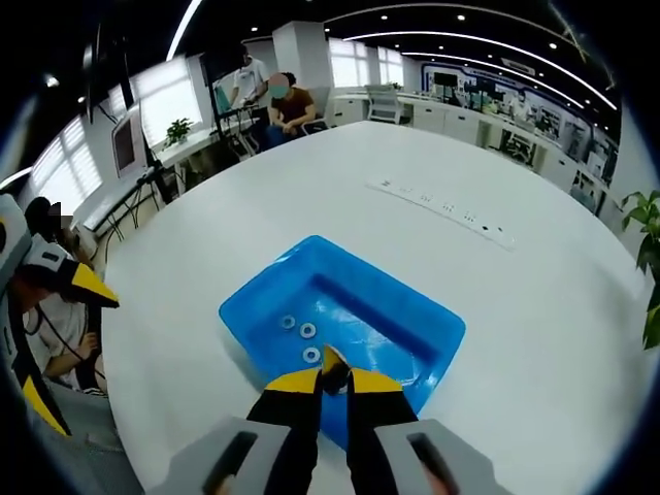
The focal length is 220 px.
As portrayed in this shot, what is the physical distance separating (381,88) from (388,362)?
96.73 inches

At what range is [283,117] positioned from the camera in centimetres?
168.5

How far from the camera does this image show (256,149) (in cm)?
194.4

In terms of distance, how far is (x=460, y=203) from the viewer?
13.05 inches

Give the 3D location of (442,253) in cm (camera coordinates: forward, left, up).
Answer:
(25.7, -14.2, 0.9)

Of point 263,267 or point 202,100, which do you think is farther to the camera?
point 202,100

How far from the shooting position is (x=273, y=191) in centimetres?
41.1

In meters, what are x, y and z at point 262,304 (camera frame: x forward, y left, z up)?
(0.197, 0.067, -0.043)

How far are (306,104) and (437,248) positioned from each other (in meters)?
1.904

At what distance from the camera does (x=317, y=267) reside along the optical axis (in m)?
0.229

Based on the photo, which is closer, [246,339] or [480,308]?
[246,339]

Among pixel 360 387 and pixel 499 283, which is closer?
pixel 360 387

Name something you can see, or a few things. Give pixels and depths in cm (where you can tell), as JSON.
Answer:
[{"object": "blue container", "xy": [387, 308], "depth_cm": 18.9}, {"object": "tweezers", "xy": [332, 362]}, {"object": "white power strip", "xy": [444, 208], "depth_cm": 32.4}]

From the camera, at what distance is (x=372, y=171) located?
43.3cm

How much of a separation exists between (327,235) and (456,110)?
7.045 feet

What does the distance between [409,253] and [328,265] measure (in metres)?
0.111

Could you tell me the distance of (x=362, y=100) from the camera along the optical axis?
198.0 centimetres

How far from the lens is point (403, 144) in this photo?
0.562 meters
